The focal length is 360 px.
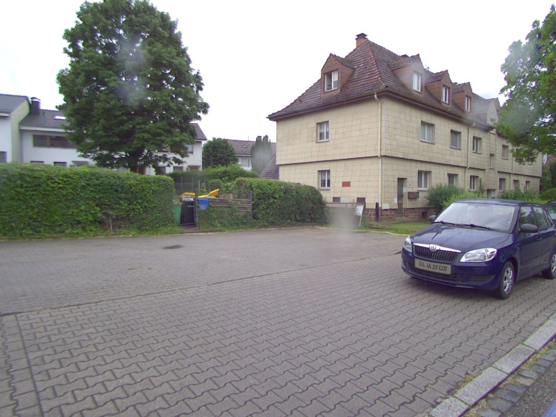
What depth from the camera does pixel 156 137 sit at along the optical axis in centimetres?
2622

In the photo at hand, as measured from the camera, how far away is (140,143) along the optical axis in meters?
25.9

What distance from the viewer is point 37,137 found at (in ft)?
134

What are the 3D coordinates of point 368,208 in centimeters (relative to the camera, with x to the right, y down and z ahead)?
(464, 0, 1797)

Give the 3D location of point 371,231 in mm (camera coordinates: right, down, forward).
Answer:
(3912, 937, 14751)

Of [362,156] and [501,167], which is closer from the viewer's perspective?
[362,156]

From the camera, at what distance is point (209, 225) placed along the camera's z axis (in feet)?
46.4

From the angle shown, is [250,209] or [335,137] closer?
[250,209]

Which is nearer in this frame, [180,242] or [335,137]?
[180,242]

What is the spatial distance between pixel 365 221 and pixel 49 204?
1223cm

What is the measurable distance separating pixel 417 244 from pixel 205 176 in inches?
1001

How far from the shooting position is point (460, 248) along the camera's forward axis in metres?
5.13

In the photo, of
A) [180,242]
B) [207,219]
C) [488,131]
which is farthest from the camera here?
[488,131]

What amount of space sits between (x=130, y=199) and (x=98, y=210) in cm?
105

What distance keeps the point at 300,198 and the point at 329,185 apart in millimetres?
4684

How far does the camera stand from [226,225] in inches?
573

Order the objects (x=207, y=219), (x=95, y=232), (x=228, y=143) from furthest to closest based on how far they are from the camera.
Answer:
(x=228, y=143) → (x=207, y=219) → (x=95, y=232)

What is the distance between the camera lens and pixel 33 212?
10.6m

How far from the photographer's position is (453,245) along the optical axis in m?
5.17

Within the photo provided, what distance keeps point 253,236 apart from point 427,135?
13.3 meters

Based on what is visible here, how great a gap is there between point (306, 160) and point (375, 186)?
502cm

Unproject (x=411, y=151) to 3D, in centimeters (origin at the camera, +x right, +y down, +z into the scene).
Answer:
(707, -288, 1848)

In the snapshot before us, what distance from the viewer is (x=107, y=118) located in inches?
1053
